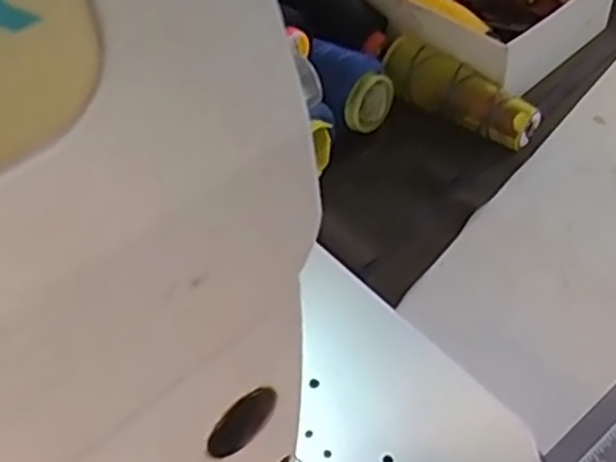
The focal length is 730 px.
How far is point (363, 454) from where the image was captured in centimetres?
25.5

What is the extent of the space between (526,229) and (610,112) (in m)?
0.12

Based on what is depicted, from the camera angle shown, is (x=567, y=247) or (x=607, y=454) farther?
(x=567, y=247)

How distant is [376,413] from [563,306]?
0.18 m

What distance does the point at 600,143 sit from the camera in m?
0.47

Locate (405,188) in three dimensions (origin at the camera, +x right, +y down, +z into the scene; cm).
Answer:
(6.3, -2.7, 46.6)

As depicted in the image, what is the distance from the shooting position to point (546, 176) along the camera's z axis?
46.4cm

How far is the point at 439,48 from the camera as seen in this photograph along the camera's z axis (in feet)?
1.68

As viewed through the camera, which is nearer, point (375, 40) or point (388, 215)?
point (388, 215)

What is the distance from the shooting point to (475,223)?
453 mm

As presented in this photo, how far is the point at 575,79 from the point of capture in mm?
517

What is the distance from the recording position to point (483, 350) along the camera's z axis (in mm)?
395

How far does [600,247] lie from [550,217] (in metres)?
0.04

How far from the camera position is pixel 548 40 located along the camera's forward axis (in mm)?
485

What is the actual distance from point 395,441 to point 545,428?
5.72 inches

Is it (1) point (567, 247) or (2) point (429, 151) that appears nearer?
(1) point (567, 247)

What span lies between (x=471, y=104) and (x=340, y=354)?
0.26 meters

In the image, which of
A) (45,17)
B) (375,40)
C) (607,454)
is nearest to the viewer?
(45,17)

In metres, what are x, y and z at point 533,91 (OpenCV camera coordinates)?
(0.158, -0.097, 0.505)

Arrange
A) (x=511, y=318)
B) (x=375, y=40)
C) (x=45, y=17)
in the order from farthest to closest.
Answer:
(x=375, y=40) > (x=511, y=318) > (x=45, y=17)

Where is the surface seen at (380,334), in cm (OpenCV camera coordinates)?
(2.8, 4.0, 28.5)

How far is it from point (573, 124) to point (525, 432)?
303 millimetres

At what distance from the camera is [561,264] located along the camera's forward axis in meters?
0.42
